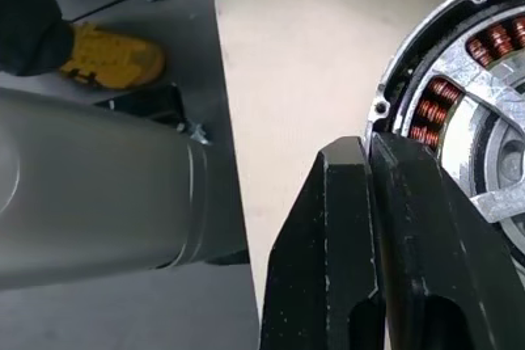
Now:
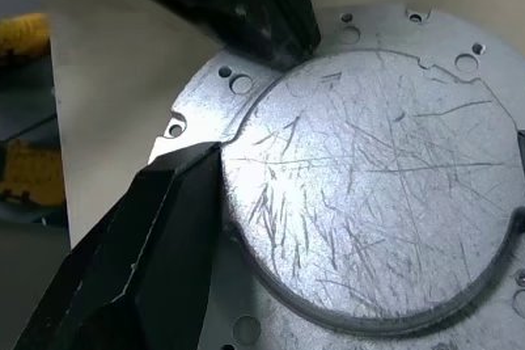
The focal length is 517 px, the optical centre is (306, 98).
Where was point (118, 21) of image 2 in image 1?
out of view
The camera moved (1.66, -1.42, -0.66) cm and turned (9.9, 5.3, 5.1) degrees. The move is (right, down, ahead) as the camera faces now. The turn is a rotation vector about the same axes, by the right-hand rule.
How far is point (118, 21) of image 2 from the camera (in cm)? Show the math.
In image 1: out of view, so can't triangulate
Depth by eye ≈ 16.7 cm
